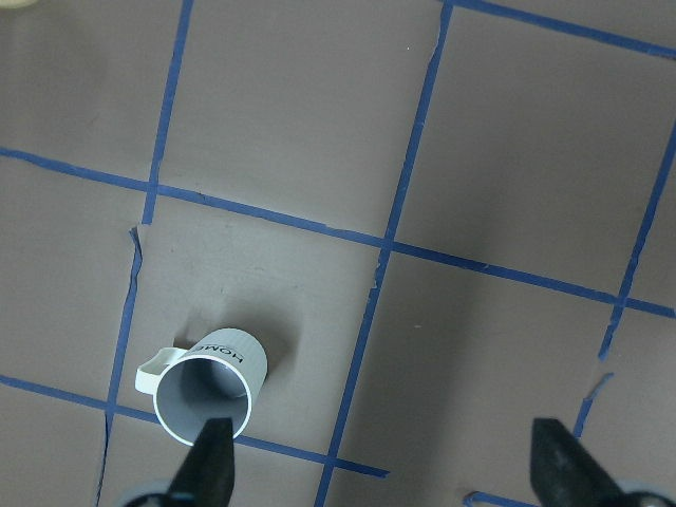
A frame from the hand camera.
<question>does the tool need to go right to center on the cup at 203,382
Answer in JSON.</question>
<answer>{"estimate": false}</answer>
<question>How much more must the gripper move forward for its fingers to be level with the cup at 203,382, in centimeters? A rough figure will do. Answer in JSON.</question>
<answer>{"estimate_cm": 34}</answer>
